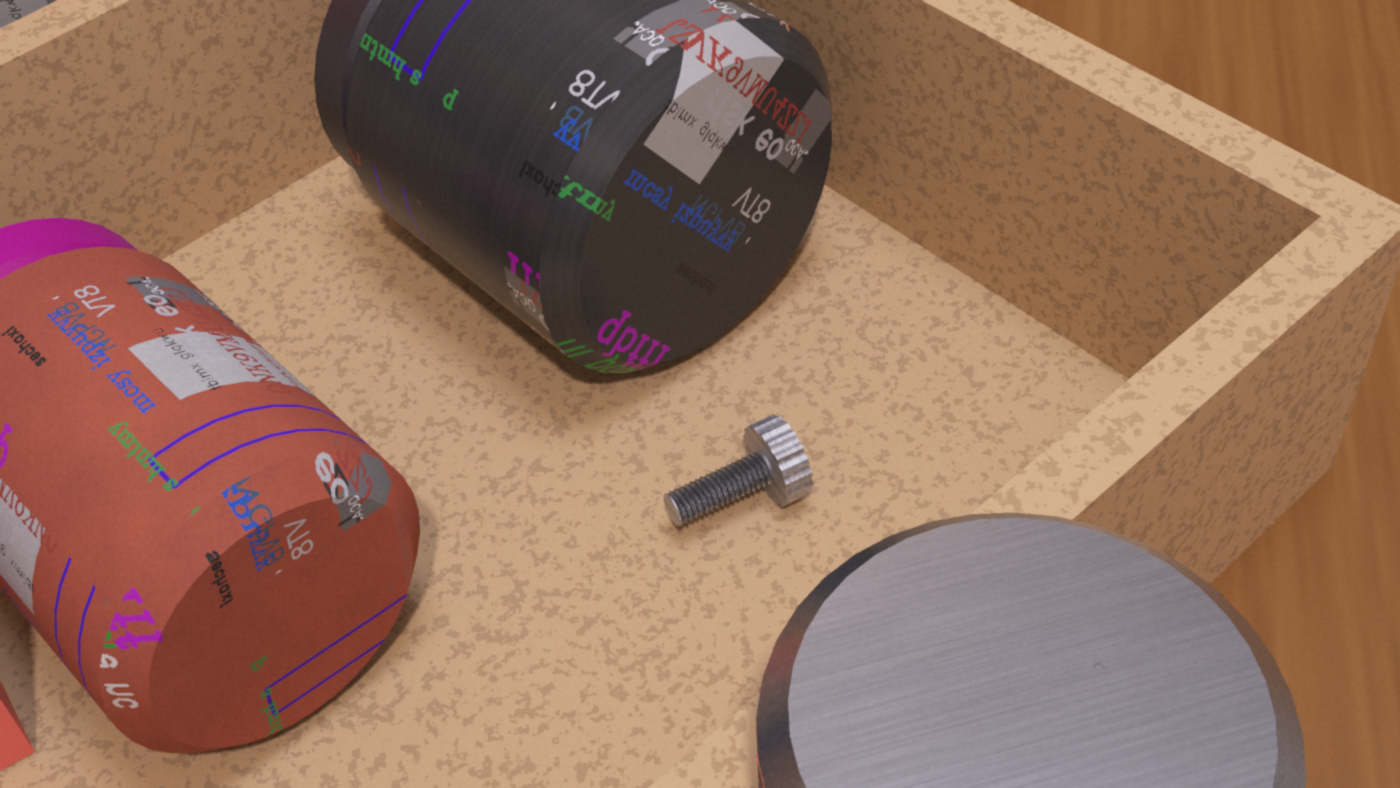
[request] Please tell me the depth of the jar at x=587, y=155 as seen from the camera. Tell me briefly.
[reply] 13.8 in or so.
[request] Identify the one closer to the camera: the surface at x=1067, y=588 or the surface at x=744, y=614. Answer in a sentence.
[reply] It looks like the surface at x=1067, y=588 is nearer.
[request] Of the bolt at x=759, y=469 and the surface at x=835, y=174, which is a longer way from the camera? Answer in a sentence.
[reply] I think the surface at x=835, y=174.
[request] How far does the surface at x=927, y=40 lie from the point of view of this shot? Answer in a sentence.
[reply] The surface at x=927, y=40 sits about 15.4 in away.
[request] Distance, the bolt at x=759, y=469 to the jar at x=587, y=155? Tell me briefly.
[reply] Best guess: 3.1 in.
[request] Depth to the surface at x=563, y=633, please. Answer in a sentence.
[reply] I'd say 14.4 in.
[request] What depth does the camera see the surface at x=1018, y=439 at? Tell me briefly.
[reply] 15.5 in or so.
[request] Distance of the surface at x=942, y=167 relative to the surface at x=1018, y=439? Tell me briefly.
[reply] About 2.7 in.
